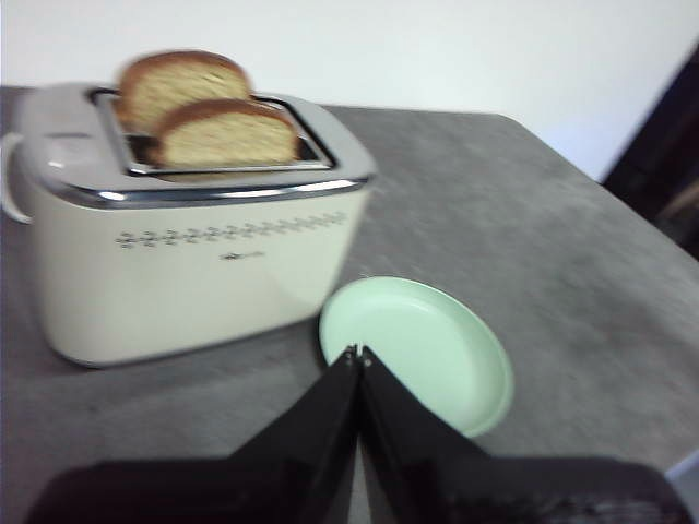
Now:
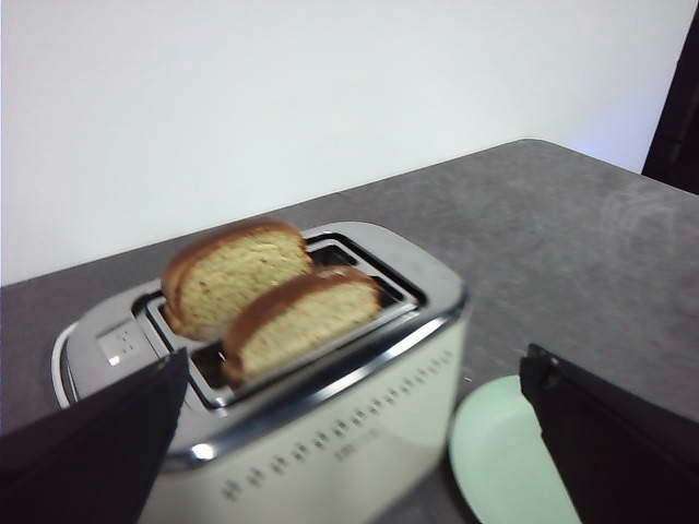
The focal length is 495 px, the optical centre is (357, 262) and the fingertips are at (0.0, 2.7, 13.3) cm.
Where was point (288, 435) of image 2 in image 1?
[185, 217]
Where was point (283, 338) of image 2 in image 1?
[204, 144]
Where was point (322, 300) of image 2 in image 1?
[245, 124]
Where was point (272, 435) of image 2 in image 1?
[171, 210]
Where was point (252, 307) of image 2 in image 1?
[185, 107]
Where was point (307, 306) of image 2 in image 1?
[230, 122]
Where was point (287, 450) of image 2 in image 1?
[181, 230]
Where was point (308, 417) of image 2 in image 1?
[206, 210]
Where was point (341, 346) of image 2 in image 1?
[251, 171]
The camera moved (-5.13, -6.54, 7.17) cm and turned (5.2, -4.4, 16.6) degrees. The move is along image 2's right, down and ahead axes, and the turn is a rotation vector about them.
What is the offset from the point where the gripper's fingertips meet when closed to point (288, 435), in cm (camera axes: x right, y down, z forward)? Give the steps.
In image 1: (185, 217)
Lens distortion: small
Corrected for the turn = (185, 217) rotated by (-5.2, 4.4, -16.6) degrees = (227, 306)
Parallax in y = 306 - 435 = -129 px
Pixels from centre = 306 - 262 = 44 px
Depth = (focal length × move down - pixels from centre × move ahead) / parallax = (495 × (-6.54) - 44 × 7.17) / (-129) = (-3237.3 - 315.48) / (-129) = -3552.78 / (-129) = 27.5 cm
Right of the camera = (x - centre x) × depth / focal length = (288 - 357) × 27.5 / 495 = -3.8 cm
Down from the camera = (y - centre y) × depth / focal length = (435 - 262) × 27.5 / 495 = 9.6 cm
Offset = (right, down, depth) - fingertips = (-3.8, 9.6, 27.5) - (0.0, 2.7, 13.3) = (-3.8, 6.9, 14.2) cm
If I closed now, would that point be between the fingertips? no
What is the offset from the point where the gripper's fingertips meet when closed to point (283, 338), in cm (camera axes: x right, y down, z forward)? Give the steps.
In image 1: (204, 144)
Lens distortion: small
Corrected for the turn = (204, 144) rotated by (-5.2, 4.4, -16.6) degrees = (226, 233)
Parallax in y = 233 - 338 = -105 px
Pixels from centre = 233 - 262 = -29 px
Depth = (focal length × move down - pixels from centre × move ahead) / parallax = (495 × (-6.54) - (-29) × 7.17) / (-105) = (-3237.3 - (-207.93)) / (-105) = -3029.37 / (-105) = 28.9 cm
Right of the camera = (x - centre x) × depth / focal length = (283 - 357) × 28.9 / 495 = -4.3 cm
Down from the camera = (y - centre y) × depth / focal length = (338 - 262) × 28.9 / 495 = 4.4 cm
Offset = (right, down, depth) - fingertips = (-4.3, 4.4, 28.9) - (0.0, 2.7, 13.3) = (-4.3, 1.7, 15.6) cm
If I closed now, would that point be between the fingertips? no
